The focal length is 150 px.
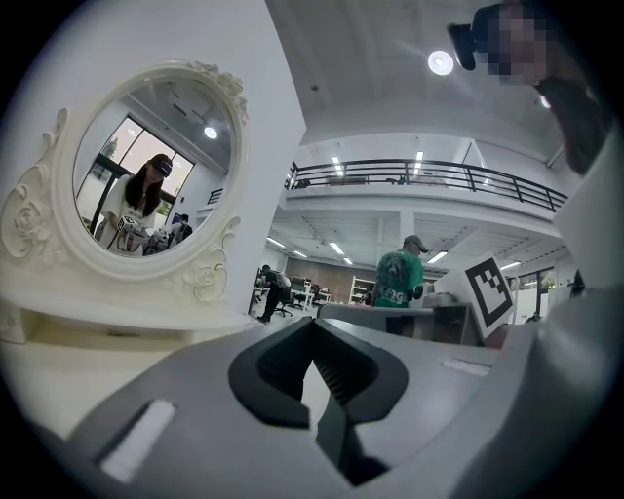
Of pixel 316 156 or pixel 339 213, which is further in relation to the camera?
pixel 316 156

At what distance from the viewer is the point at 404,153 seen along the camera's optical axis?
3678mm

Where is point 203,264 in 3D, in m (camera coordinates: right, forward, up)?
(-0.336, 0.393, -0.049)

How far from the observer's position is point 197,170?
4405 millimetres

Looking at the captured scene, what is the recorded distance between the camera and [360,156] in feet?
13.575

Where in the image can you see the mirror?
(146,175)

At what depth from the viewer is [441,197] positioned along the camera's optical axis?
202.9 cm

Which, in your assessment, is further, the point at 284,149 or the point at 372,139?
the point at 372,139

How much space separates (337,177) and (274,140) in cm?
284.5

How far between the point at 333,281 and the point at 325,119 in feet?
17.872

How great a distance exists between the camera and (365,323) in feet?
0.367

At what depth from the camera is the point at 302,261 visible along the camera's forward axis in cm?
554.1

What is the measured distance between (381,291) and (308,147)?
5.190 m

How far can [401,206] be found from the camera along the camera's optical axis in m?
2.303

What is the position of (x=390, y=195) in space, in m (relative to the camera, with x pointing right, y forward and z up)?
(1.397, 2.365, 0.956)

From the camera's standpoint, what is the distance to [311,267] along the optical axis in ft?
18.331

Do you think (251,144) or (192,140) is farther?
(192,140)

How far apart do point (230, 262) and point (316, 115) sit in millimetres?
4688

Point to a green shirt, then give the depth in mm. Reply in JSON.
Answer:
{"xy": [398, 277], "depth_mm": 1236}
